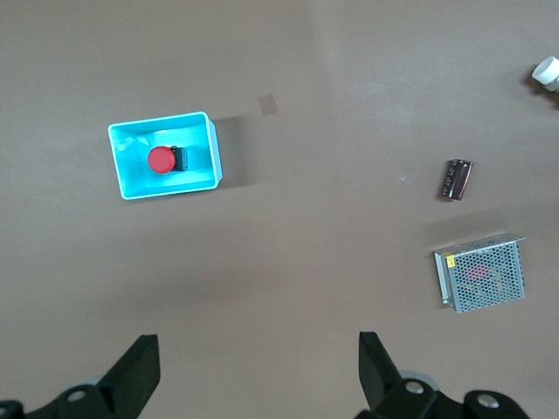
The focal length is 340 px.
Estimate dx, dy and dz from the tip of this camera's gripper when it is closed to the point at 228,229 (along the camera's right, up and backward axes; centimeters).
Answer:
(-7.9, 3.6, -40.1)

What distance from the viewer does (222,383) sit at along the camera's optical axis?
615mm

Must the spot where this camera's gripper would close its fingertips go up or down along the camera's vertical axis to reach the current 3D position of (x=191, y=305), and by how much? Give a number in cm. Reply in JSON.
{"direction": "down", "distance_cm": 9.8}

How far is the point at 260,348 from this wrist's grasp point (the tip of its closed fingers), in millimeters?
473

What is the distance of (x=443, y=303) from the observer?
0.579 meters

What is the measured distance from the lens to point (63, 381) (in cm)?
62.1

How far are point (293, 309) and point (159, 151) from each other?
0.338 meters

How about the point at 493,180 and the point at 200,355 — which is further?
the point at 200,355

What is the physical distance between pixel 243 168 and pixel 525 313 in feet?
1.779

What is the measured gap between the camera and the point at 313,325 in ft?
1.941

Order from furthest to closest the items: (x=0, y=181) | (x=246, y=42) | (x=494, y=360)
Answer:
(x=494, y=360) > (x=0, y=181) > (x=246, y=42)

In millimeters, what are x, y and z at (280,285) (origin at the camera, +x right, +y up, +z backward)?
(-2, -124, -580)

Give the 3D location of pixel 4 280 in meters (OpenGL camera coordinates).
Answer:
(-0.487, -0.118, -0.589)

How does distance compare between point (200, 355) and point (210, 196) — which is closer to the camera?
point (210, 196)

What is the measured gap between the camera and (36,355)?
0.613 m

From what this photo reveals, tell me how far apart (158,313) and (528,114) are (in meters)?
0.691

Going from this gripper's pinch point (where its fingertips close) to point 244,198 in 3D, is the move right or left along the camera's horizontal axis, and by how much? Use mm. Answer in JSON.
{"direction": "left", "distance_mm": 51}

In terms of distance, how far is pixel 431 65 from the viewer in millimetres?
514

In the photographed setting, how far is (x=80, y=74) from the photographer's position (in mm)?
528

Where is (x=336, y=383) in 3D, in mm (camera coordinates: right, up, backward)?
(99, -309, -610)

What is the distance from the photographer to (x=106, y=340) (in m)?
0.605

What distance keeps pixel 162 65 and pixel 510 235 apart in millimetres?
624

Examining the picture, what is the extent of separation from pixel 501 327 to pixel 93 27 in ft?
2.731

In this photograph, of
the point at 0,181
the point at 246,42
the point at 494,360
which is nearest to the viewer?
the point at 246,42

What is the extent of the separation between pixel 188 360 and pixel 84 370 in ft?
0.642

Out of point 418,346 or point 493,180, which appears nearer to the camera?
point 493,180

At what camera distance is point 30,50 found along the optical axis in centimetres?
52.3
